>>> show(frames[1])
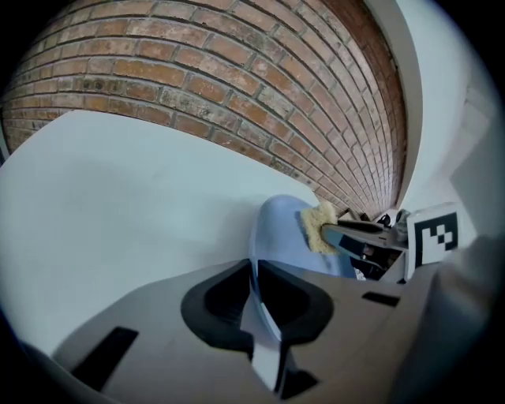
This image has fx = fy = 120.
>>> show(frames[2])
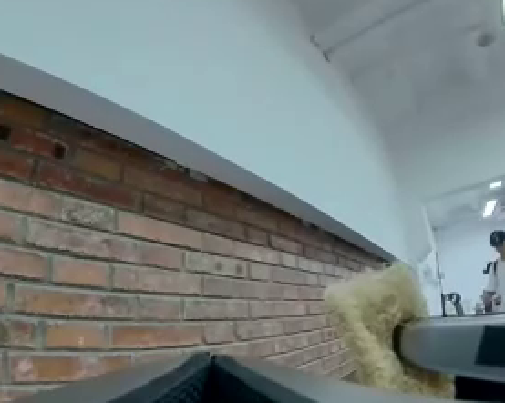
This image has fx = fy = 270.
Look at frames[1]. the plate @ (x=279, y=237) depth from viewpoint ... 169 millimeters
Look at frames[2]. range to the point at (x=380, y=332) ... 133 millimeters
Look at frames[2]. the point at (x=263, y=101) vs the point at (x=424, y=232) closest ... the point at (x=263, y=101)
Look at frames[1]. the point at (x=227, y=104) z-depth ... 279 millimeters
